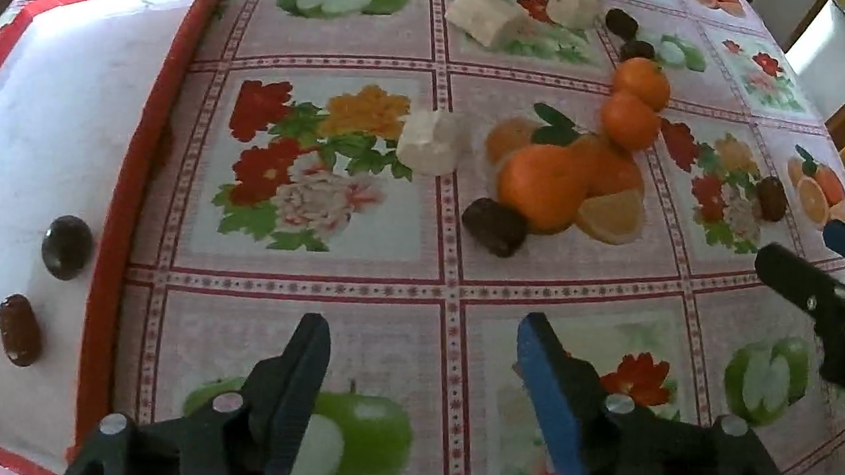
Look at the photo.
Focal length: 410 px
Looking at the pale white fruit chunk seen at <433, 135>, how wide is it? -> about 27 millimetres
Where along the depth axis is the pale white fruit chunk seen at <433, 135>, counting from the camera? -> about 163 millimetres
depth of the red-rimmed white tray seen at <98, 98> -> about 180 millimetres
